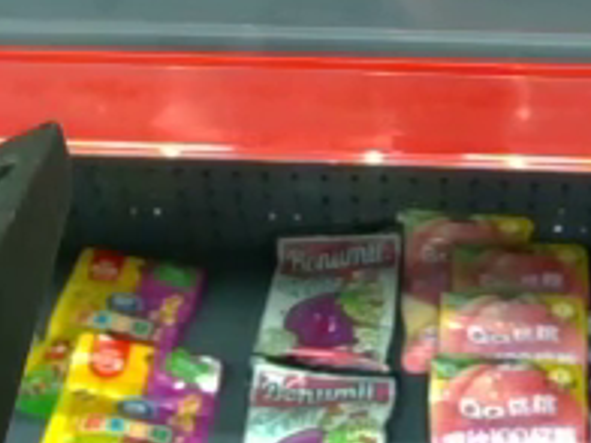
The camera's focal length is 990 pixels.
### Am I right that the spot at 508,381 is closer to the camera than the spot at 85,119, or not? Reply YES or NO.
NO

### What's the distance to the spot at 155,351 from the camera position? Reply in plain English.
Maybe 78.9 centimeters.

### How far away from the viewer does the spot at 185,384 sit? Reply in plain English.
Around 77.1 centimeters.

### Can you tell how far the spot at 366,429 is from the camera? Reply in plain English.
It's roughly 71.5 centimeters from the lens.

